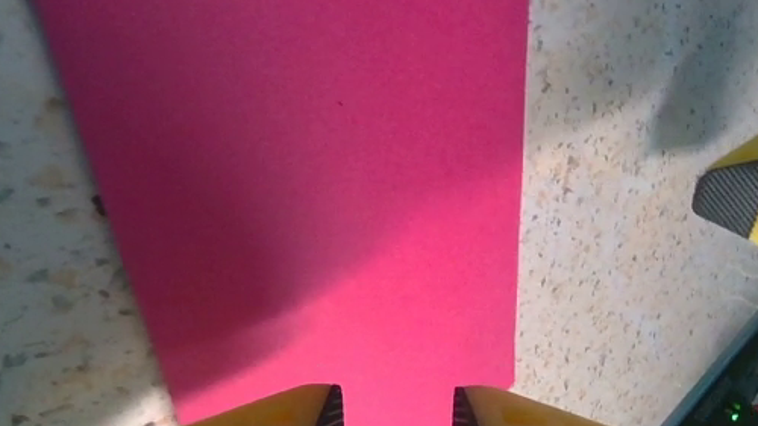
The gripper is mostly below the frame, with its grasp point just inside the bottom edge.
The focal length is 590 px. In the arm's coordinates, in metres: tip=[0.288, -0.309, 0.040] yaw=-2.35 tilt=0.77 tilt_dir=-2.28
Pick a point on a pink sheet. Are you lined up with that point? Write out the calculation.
Pink sheet: at (284, 15)
Going straight down, the gripper lands at: (293, 332)
Error right in the image ≈ 0.003 m
Error up in the image ≈ 0.058 m
Image right, in the arm's axes = (cos(yaw), sin(yaw)) = (cos(-2.35), sin(-2.35)) = (-0.703, -0.711)
Image up, in the arm's axes = (-sin(yaw), cos(yaw)) = (0.711, -0.703)
Move = error right × image right + error up × image up = 0.003 × (-0.703, -0.711) + 0.058 × (0.711, -0.703) = (0.039, -0.043) m
Goal = tip + move = (0.288, -0.309) + (0.039, -0.043) = (0.327, -0.352) m
Length of the move = √(0.039² + (-0.043)²) = 0.058 m
Lined up (within 0.02 m)? 0.058 ≥ 0.02, so no
